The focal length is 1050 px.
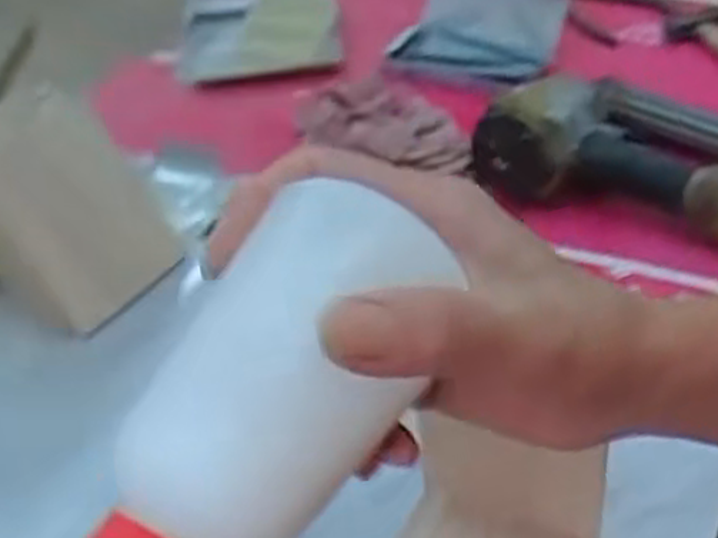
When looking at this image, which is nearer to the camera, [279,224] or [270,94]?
[279,224]

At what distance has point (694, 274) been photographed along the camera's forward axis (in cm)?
63.7

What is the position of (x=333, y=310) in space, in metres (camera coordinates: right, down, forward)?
(-0.006, 0.010, 0.256)

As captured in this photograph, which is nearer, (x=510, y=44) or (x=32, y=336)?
(x=32, y=336)

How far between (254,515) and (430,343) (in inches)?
2.36

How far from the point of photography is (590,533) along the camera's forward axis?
47.7 centimetres

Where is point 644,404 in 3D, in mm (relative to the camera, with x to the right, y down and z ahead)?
(88, 42, 314)

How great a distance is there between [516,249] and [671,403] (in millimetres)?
71

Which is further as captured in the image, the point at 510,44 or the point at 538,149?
the point at 510,44

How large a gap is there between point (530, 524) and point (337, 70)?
0.493 meters

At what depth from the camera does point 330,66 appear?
89.4 cm

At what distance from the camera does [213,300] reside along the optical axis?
28.5 centimetres

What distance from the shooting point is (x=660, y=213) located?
66.1 centimetres

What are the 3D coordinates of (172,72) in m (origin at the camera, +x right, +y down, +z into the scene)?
(-0.152, -0.163, 0.927)

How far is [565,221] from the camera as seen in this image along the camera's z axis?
2.258ft

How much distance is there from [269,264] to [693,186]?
1.412 ft

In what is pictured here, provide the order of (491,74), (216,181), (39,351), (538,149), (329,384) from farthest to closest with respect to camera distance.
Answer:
(491,74)
(216,181)
(538,149)
(39,351)
(329,384)

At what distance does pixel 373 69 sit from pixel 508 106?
8.73 inches

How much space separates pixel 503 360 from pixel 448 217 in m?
0.058

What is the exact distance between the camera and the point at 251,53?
88.0 cm

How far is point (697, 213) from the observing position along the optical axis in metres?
0.638

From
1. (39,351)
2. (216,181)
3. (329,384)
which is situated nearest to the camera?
(329,384)

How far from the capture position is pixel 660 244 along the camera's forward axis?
0.650m
